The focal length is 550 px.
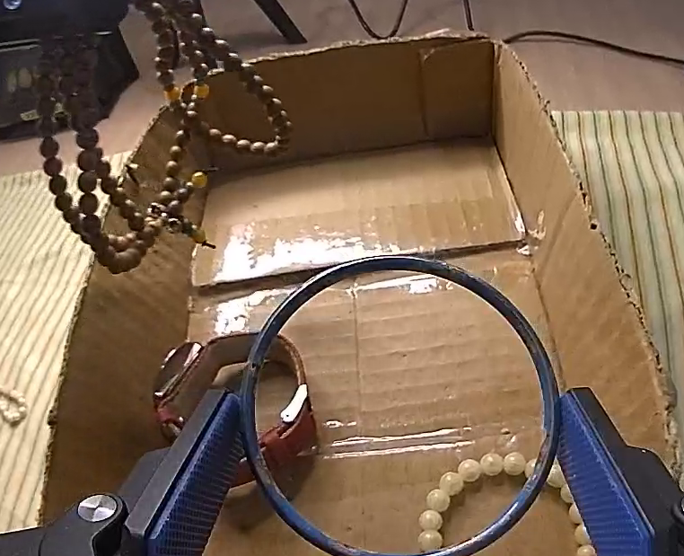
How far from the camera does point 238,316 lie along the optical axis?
241mm

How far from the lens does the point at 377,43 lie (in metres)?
0.247

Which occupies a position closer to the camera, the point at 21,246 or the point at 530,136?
the point at 530,136

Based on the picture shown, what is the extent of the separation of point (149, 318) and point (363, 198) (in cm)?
11.5

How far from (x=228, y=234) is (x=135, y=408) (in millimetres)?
103

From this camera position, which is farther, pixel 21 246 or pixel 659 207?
pixel 21 246

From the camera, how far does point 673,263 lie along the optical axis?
211mm

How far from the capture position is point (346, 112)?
27.4cm

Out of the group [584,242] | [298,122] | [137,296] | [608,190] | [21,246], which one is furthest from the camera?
[21,246]

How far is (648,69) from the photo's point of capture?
305mm

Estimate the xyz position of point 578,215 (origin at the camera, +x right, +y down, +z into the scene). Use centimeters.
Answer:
(8.0, -2.1, 17.5)

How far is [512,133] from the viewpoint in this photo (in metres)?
0.240

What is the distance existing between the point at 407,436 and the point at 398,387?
0.069 feet

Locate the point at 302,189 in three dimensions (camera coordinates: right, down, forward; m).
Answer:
(-0.021, -0.045, 0.278)

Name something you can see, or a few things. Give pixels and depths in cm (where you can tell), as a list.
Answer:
- thin blue bangle (284, 491)
- box (590, 230): 16.7 cm
- brown-strap watch (194, 374): 20.4 cm

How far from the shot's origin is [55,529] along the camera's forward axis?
2.77 inches

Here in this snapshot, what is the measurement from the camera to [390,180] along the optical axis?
0.271 meters

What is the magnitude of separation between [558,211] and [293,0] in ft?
1.211
